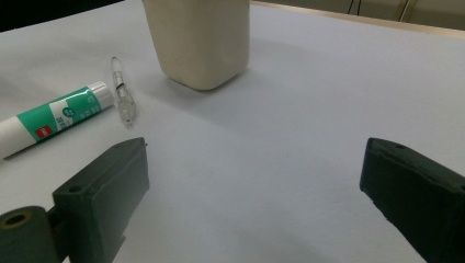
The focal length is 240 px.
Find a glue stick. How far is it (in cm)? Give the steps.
Position in the image: (24, 128)
Opposite edges: (45, 104), (58, 131)
Size in pixels = √((58 − 45)² + (131 − 104)²) = 30 px
Real size ≈ 2.4 cm
Depth = focal length × real size ÷ size in pixels = 240 × 2.4 ÷ 30 = 19.2 cm
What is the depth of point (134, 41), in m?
0.361
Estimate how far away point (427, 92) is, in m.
0.224
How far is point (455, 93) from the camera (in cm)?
22.1
